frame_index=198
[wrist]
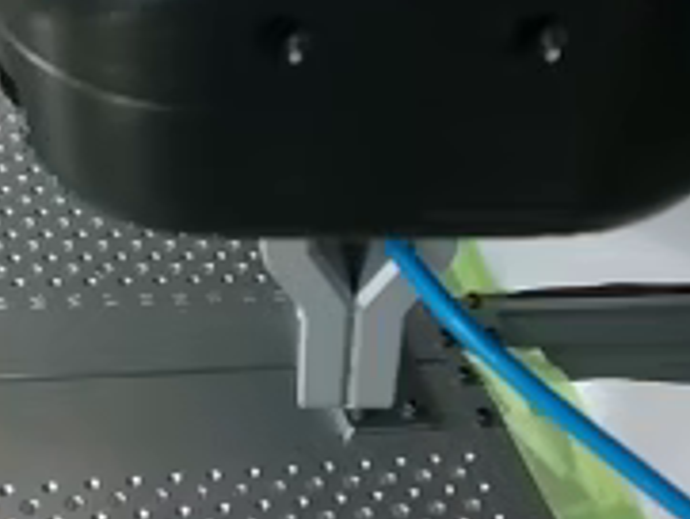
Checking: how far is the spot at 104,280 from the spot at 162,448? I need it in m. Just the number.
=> 0.123
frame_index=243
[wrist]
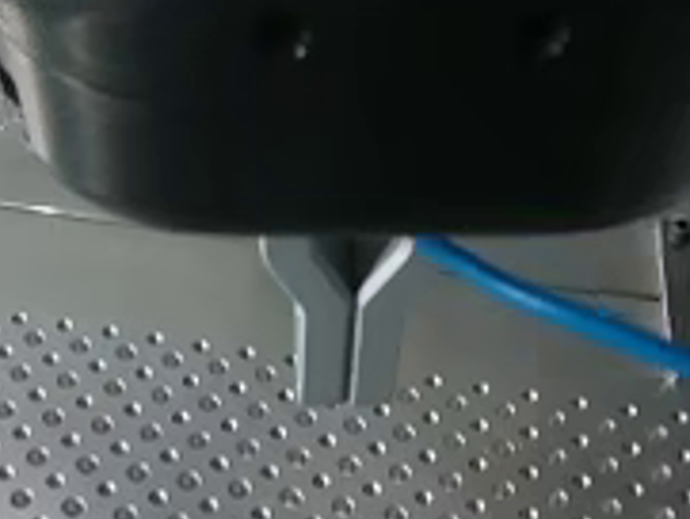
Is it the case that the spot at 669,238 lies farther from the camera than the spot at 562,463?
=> Yes.
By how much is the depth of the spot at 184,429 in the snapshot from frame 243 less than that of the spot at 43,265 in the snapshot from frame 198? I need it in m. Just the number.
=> 0.184
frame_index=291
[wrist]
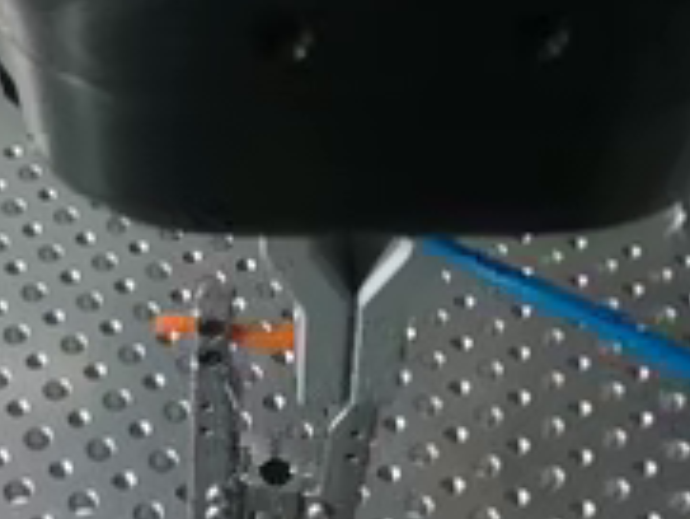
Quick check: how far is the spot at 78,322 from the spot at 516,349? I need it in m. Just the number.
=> 0.151
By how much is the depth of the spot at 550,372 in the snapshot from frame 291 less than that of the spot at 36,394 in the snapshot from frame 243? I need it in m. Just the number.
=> 0.066
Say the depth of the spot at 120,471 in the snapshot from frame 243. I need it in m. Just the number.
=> 0.439
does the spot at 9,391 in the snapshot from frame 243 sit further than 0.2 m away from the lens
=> Yes.
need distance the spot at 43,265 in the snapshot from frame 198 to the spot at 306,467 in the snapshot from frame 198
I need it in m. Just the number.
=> 0.191
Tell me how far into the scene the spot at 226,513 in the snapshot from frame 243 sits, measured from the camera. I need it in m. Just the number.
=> 0.429
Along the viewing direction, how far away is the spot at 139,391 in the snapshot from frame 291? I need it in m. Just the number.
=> 0.372
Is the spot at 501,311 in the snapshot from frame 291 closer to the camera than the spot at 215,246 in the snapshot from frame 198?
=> Yes.
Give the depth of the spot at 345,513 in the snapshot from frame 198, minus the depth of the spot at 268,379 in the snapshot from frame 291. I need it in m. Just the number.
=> 0.180
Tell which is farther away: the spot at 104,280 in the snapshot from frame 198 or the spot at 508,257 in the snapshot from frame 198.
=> spot at 508,257 in the snapshot from frame 198
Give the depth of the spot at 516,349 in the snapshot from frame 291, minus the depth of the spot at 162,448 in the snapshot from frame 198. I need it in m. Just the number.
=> -0.158
